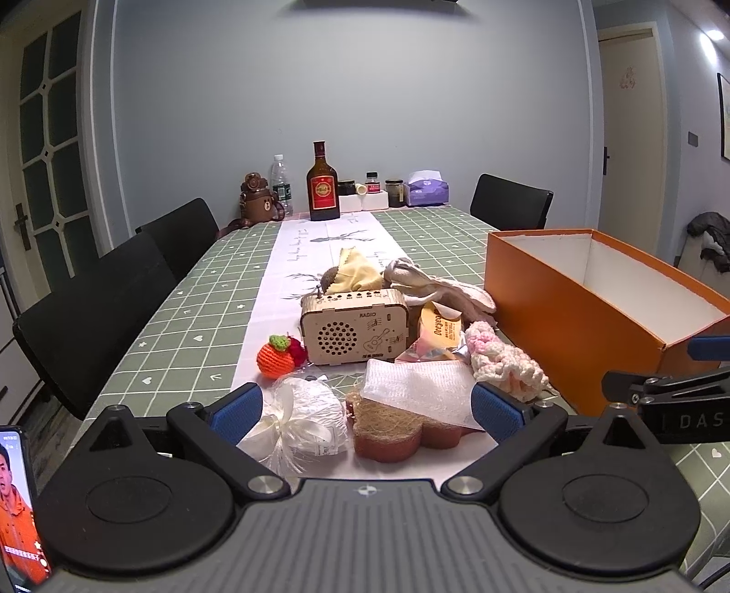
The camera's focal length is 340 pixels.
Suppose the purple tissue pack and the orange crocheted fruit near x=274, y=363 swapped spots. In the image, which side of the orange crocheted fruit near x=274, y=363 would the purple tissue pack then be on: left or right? Left.
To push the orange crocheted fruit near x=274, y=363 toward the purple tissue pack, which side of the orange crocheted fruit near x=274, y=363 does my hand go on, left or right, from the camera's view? Left.
